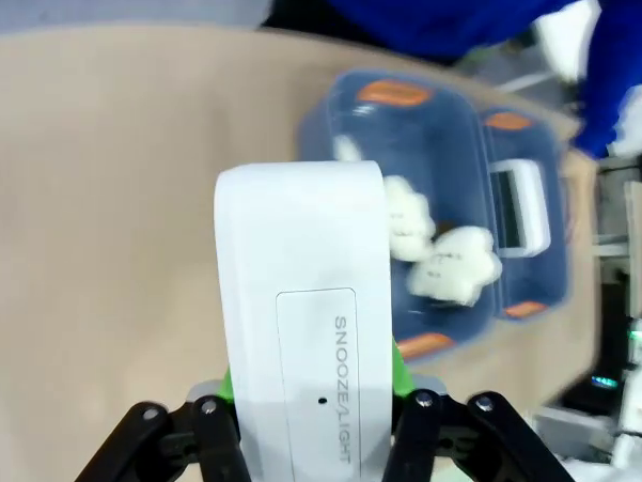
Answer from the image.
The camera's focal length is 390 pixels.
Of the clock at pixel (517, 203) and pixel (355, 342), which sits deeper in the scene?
The clock at pixel (517, 203).
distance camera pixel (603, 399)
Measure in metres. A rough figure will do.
1.98 metres.
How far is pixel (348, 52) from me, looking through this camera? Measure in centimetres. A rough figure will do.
45 centimetres.
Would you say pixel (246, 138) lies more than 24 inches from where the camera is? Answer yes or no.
No.
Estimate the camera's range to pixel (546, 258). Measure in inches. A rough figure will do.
21 inches.
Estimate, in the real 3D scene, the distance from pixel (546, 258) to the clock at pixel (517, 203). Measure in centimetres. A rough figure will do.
13 centimetres.
